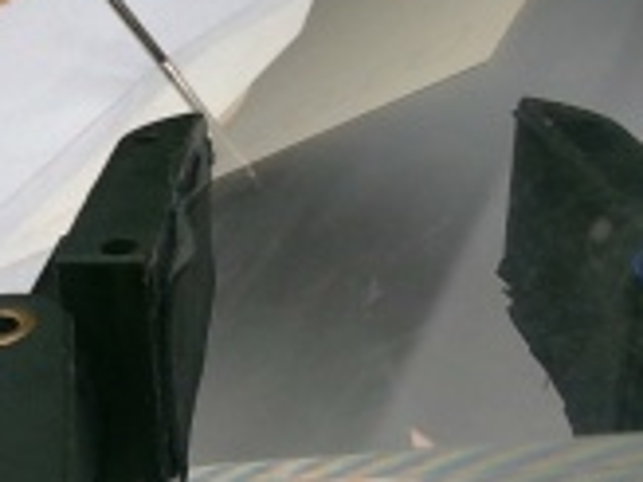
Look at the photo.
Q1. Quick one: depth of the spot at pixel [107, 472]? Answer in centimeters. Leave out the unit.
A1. 8.7

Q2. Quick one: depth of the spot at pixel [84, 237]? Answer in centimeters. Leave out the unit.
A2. 8.7

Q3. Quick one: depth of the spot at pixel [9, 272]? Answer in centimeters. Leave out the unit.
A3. 29.3

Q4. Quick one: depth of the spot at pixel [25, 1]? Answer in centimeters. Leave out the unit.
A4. 49.9

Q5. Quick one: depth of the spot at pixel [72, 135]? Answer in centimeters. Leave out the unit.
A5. 36.5

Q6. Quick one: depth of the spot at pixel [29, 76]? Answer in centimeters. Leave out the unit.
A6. 41.9

